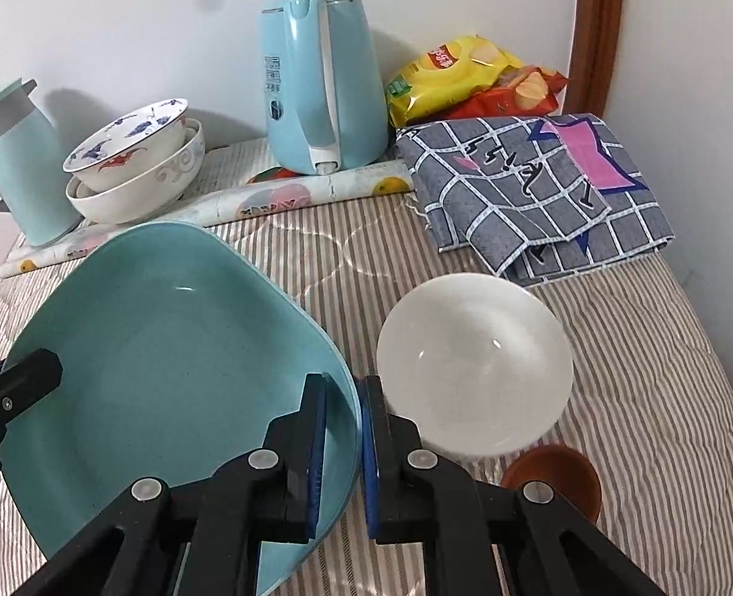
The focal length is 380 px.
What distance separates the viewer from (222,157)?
0.473 meters

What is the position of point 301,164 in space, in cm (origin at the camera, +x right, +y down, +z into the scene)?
(-7.2, -14.9, 39.8)

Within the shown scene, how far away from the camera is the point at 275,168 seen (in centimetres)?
44.1

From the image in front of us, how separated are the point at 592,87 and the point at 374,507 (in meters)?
0.667

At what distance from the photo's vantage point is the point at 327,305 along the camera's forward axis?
1.024 feet

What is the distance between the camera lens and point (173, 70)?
395 mm

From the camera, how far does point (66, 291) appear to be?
122 mm

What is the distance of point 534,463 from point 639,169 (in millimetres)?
500

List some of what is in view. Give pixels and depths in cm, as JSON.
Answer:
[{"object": "blue kettle", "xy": [320, 82], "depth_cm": 27.7}, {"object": "small brown dish", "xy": [555, 477], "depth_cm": 20.0}, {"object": "large teal plate", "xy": [176, 364], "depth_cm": 13.7}, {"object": "grey checked cloth", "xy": [537, 192], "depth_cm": 33.0}, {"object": "white bowl", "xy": [476, 357], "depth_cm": 25.6}]

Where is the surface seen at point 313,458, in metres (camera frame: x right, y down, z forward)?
(-0.012, 0.036, 0.079)

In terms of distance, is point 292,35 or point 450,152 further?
point 450,152

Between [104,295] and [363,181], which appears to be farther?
[363,181]

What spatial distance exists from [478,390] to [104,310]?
8.95 inches

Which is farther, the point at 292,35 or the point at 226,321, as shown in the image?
the point at 292,35

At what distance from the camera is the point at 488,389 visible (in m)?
0.243

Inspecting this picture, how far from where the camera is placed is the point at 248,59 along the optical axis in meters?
0.413

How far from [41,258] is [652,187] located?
2.870 feet

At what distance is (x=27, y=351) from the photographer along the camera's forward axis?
0.111 metres
